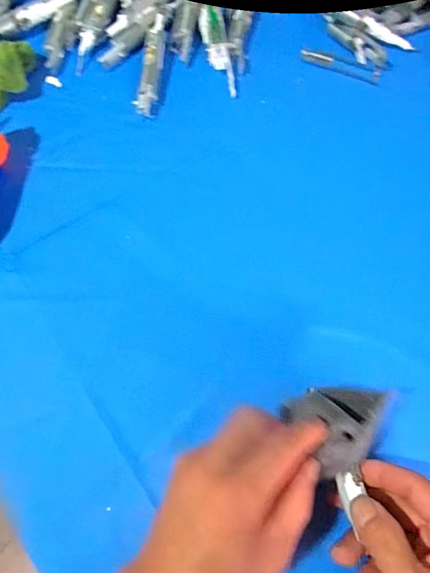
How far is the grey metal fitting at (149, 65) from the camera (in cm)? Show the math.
Edges: (162, 13), (143, 115)
Physical size ~ 11.4 cm
Size in the image = sqrt((162 - 143)**2 + (115 - 13)**2) = 104 px
Focal length ~ 370 px
Distance from the camera = focal length * physical size / size in the image = 370 * 11.4 / 104 = 40.6 cm
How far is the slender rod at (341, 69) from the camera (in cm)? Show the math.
Edges: (300, 52), (379, 78)
Physical size ~ 9.5 cm
Size in the image = sqrt((379 - 300)**2 + (78 - 52)**2) = 83 px
Distance from the camera = focal length * physical size / size in the image = 370 * 9.5 / 83 = 42.3 cm
